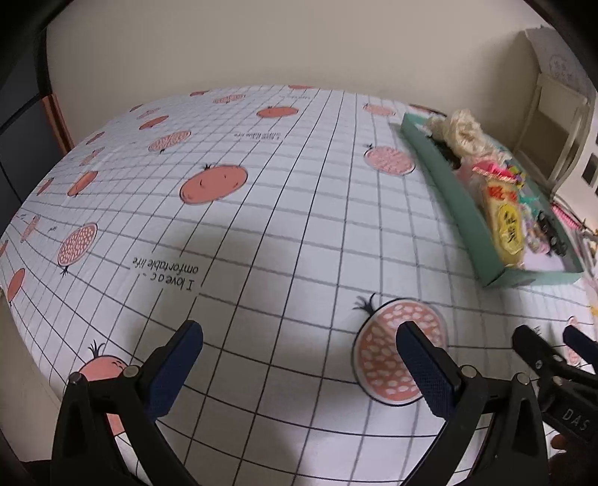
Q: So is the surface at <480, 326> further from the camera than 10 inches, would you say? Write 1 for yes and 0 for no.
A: 0
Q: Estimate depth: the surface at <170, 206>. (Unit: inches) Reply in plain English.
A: The depth at the surface at <170, 206> is 7.5 inches.
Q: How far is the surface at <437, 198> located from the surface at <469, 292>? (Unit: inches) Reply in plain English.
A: The actual distance between the surface at <437, 198> and the surface at <469, 292> is close to 4.3 inches.
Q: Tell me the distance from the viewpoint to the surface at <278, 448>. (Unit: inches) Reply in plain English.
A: The surface at <278, 448> appears at a camera distance of 3.4 inches.
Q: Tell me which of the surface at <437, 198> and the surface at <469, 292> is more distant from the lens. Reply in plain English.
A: Of the surface at <437, 198> and the surface at <469, 292>, the more remote from the camera is the surface at <437, 198>.
